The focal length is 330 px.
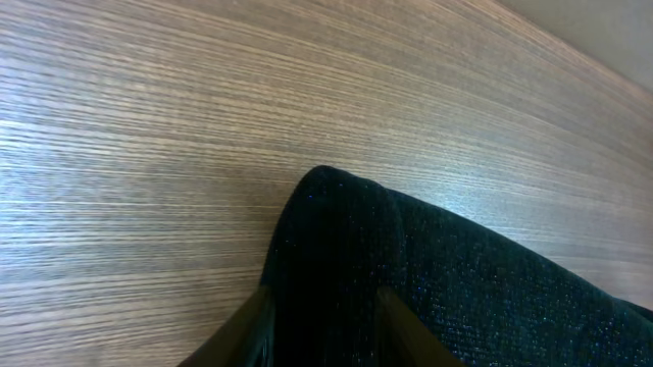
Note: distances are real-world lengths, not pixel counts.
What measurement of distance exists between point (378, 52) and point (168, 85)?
0.469ft

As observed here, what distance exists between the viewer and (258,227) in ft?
0.629

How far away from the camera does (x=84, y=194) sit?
0.154m

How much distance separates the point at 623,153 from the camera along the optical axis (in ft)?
1.352

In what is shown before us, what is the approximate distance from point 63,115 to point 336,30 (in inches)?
6.42

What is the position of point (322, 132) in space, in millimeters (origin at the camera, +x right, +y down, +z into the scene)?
(-3, -34, 214)

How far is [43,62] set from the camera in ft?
0.490

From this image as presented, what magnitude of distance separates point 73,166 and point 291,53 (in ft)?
0.433

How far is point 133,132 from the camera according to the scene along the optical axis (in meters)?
0.164

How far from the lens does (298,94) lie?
207 mm

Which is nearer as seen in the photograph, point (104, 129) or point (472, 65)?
point (104, 129)

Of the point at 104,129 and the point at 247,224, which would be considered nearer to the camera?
the point at 104,129

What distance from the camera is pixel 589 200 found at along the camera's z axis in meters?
0.367

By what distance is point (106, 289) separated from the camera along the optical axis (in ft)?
0.512

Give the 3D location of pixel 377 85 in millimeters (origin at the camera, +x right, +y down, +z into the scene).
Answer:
(36, -71, 236)

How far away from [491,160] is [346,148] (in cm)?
14.9

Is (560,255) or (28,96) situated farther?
(560,255)
